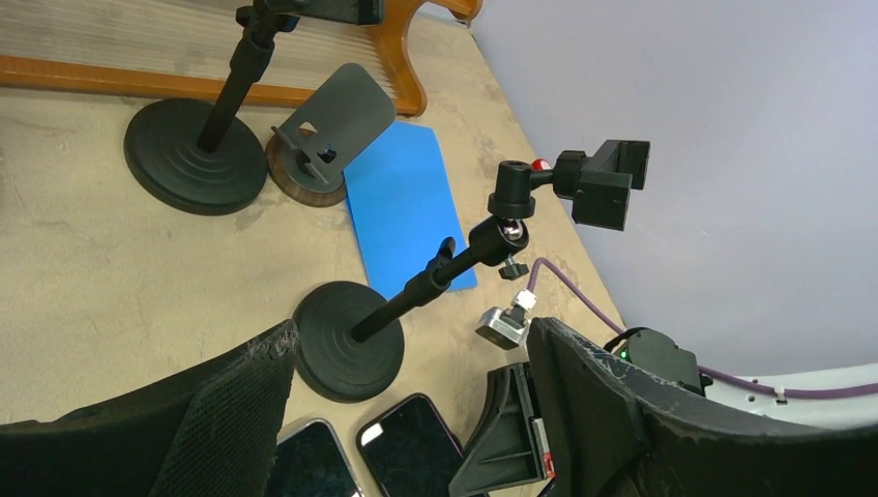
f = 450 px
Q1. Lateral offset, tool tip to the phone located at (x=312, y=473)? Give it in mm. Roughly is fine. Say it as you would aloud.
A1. Left: ninety-three millimetres.

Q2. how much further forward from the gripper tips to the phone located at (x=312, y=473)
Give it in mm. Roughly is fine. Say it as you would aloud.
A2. Twenty-one millimetres.

